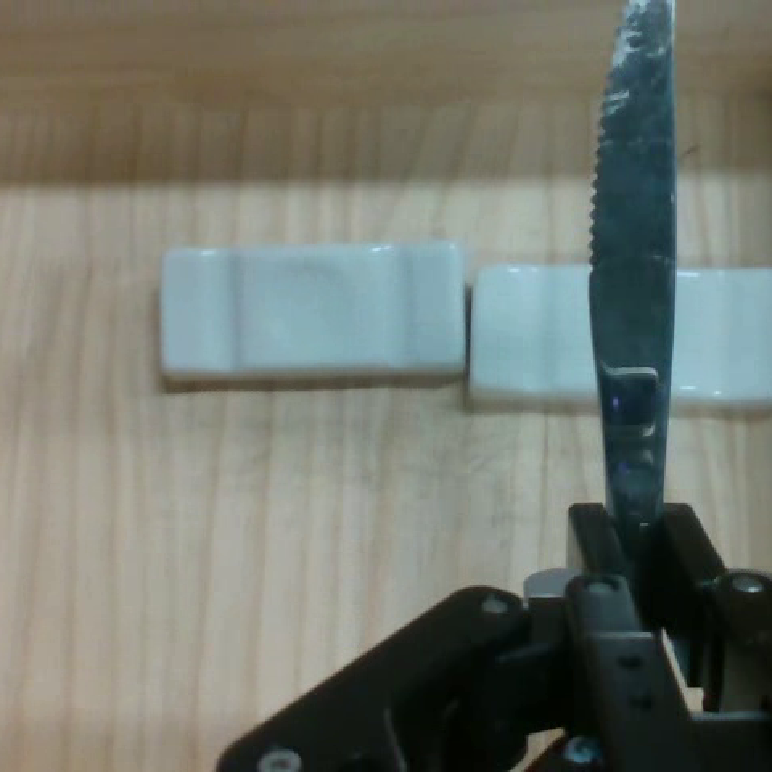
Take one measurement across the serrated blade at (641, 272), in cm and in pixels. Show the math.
Real size ~ 1.4 cm
Edges: (592, 271), (674, 274)
Size in pixels = sqrt((674 - 592)**2 + (274 - 271)**2) = 82 px
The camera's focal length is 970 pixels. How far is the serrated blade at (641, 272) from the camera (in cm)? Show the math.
Depth = focal length * real size / size in pixels = 970 * 1.4 / 82 = 16.6 cm
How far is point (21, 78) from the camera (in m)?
0.362
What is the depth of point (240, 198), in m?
0.366
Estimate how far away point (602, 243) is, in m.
0.168
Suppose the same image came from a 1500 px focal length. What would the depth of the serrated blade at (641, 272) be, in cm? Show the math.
Depth = focal length * real size / size in pixels = 1500 * 1.4 / 82 = 25.6 cm
